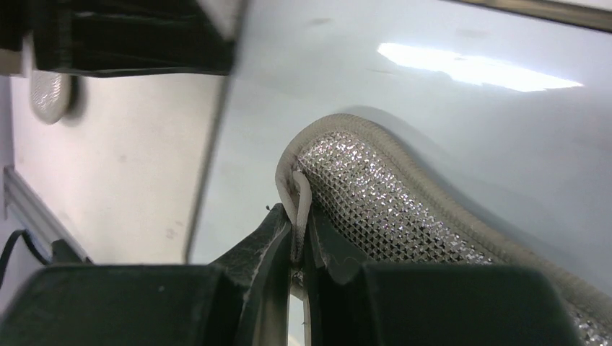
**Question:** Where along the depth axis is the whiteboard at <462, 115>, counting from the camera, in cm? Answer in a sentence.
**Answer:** The range from the camera to the whiteboard at <462, 115> is 11.6 cm.

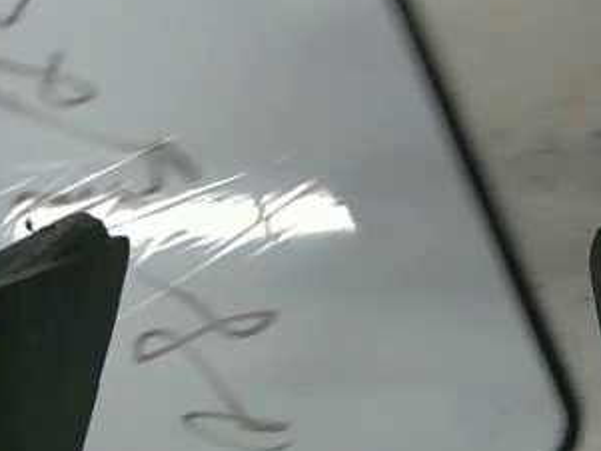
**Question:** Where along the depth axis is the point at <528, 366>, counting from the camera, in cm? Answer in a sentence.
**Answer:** The range from the camera to the point at <528, 366> is 25.0 cm.

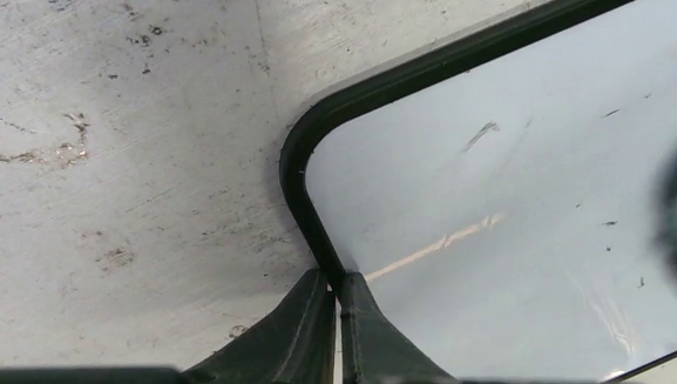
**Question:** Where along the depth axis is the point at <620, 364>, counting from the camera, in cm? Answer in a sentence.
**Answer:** The range from the camera to the point at <620, 364> is 23.1 cm.

